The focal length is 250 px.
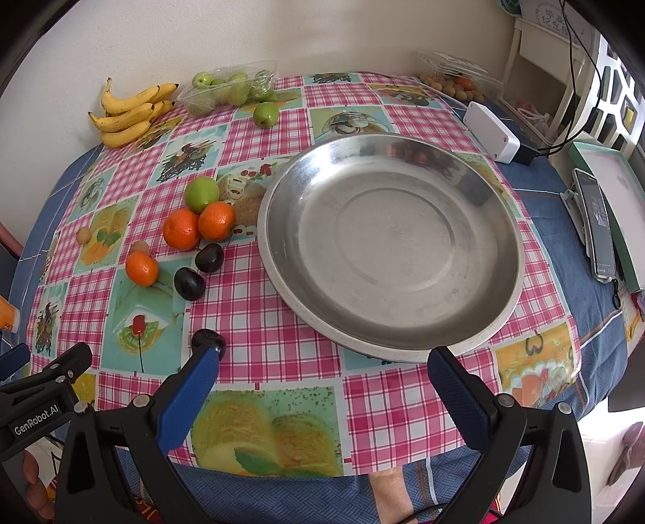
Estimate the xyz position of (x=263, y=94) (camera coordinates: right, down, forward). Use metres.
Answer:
(-0.100, -0.317, 0.334)

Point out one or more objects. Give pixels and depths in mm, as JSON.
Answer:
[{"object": "white box", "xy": [490, 131], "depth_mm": 253}, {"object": "wide steel dish", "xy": [387, 355], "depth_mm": 138}, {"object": "lone green fruit", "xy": [265, 114], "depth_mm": 282}, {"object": "green mango", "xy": [202, 194], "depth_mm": 209}]

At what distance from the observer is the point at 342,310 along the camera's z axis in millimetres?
184

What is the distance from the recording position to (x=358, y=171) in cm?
24.7

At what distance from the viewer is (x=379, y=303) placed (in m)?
0.186

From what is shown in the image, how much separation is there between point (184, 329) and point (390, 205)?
22.0cm

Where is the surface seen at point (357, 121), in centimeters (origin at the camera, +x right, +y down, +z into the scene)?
(5.1, -22.1, 30.0)

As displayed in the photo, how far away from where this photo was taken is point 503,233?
184 millimetres

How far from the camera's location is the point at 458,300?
0.183 m

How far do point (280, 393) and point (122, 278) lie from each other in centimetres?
21.5

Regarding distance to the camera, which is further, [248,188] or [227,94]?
[227,94]

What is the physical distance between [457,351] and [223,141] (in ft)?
1.224

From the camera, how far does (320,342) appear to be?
17.7 cm

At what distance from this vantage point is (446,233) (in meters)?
0.212

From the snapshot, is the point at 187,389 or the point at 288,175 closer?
the point at 187,389

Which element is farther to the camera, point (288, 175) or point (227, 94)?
point (227, 94)

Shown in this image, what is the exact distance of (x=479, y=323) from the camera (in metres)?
0.152

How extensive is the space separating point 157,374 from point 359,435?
17.0cm
